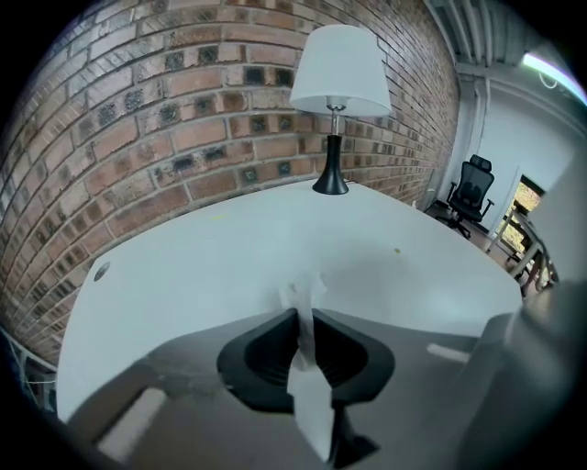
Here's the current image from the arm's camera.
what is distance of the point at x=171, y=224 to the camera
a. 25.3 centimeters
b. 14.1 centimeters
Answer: a
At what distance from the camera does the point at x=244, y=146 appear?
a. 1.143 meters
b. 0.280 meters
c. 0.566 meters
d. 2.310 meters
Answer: b
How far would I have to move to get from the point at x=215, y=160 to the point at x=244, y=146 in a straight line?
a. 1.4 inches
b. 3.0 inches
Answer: b
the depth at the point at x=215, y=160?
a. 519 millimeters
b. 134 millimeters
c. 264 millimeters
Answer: c
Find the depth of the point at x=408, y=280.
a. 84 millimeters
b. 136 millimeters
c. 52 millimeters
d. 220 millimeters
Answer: b
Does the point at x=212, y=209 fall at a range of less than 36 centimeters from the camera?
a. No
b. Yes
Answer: b
